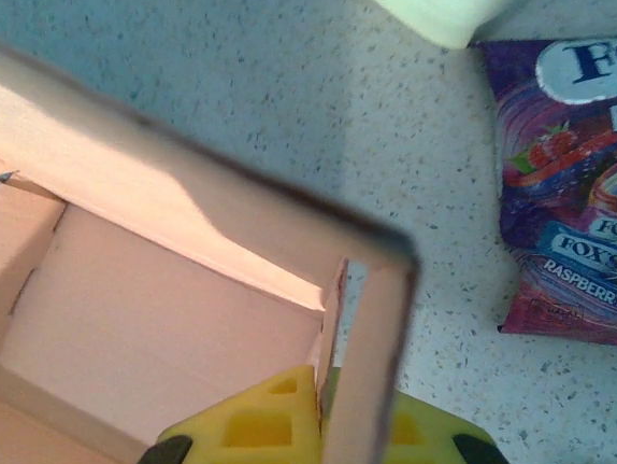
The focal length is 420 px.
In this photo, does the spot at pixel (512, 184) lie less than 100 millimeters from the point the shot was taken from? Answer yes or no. No
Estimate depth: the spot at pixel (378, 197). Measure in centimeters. Somewhere near 21.1 centimeters.
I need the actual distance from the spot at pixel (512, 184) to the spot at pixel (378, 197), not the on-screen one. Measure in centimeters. Around 6.2 centimeters.
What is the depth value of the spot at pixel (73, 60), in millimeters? Looks like 243 millimeters.
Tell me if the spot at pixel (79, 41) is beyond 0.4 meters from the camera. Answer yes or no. No
